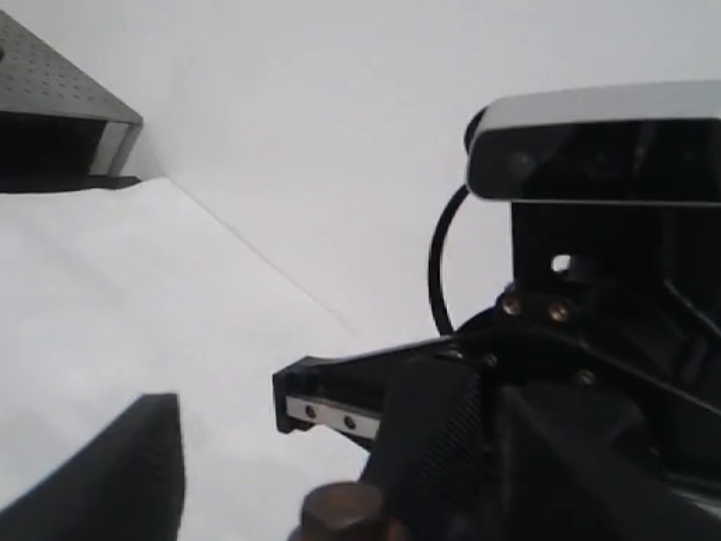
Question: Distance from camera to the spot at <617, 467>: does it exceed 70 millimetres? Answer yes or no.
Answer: Yes

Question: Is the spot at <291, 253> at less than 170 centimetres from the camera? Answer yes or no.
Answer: Yes

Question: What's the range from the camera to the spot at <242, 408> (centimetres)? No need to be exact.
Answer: Roughly 55 centimetres.

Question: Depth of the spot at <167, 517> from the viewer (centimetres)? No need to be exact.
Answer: 11 centimetres or so.

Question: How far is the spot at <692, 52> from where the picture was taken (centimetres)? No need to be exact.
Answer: The spot at <692, 52> sits about 63 centimetres away.

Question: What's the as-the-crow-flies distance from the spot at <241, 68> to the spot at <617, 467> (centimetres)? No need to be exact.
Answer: Somewhere around 75 centimetres.

